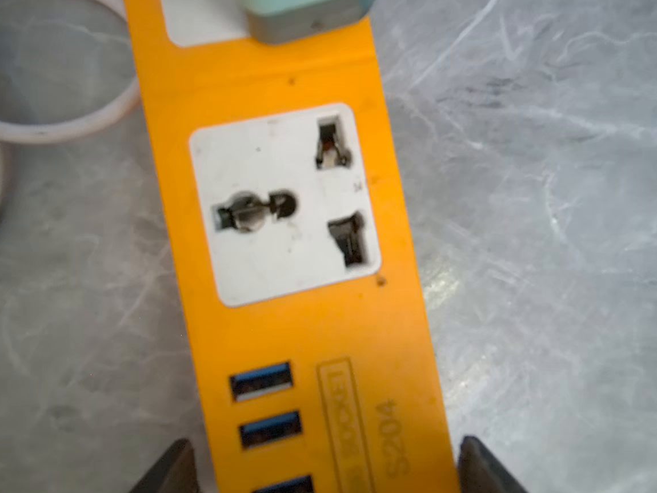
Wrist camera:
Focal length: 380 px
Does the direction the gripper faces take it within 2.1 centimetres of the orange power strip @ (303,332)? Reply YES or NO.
NO.
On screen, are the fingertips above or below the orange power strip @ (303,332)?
Below.
